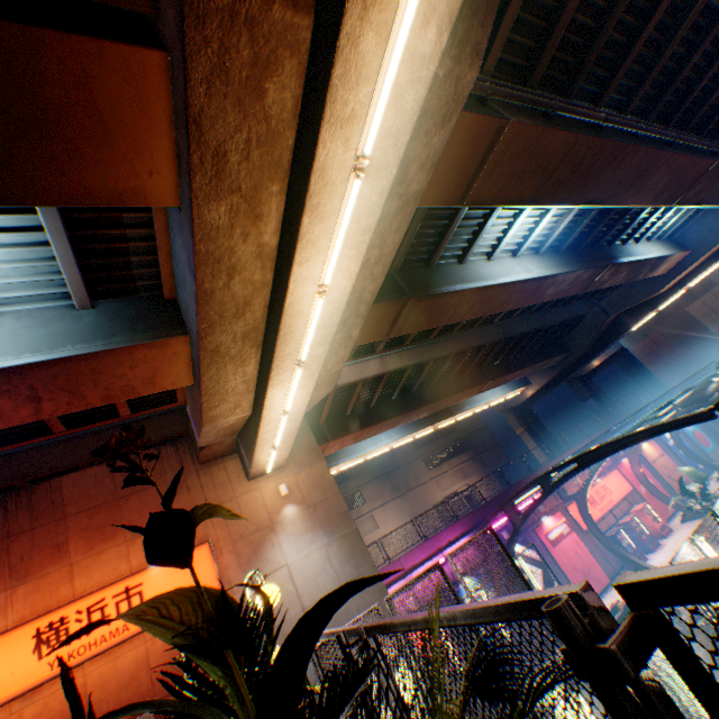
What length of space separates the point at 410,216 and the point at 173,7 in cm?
492

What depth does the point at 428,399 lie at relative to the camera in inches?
961

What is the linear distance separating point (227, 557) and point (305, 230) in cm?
1184

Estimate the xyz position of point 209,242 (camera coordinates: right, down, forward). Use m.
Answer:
(-2.44, -1.91, 5.85)

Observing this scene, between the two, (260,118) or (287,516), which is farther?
(287,516)

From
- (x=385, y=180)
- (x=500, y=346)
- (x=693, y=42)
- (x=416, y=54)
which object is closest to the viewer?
(x=416, y=54)

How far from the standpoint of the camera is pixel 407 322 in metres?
13.3

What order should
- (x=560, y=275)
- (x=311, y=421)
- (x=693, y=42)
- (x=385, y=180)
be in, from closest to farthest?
(x=385, y=180) < (x=693, y=42) < (x=560, y=275) < (x=311, y=421)

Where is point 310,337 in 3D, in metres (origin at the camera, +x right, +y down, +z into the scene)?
(-1.10, -0.49, 8.08)

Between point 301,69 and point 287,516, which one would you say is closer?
point 301,69

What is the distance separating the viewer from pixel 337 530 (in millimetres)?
14180

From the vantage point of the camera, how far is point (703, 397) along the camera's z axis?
3259cm

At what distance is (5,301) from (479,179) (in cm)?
1098

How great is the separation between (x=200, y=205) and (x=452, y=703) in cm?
597

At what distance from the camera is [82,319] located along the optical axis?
7.91m

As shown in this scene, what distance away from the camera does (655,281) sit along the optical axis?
2667 cm

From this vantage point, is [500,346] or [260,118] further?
[500,346]

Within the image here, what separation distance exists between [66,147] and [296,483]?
12.9 m

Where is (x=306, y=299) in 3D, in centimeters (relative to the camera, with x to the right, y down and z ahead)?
(-106, -120, 716)

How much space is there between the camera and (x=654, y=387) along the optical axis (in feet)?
172

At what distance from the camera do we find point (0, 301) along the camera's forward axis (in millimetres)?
7434

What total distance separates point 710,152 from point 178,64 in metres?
21.7

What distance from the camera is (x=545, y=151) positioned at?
9344mm
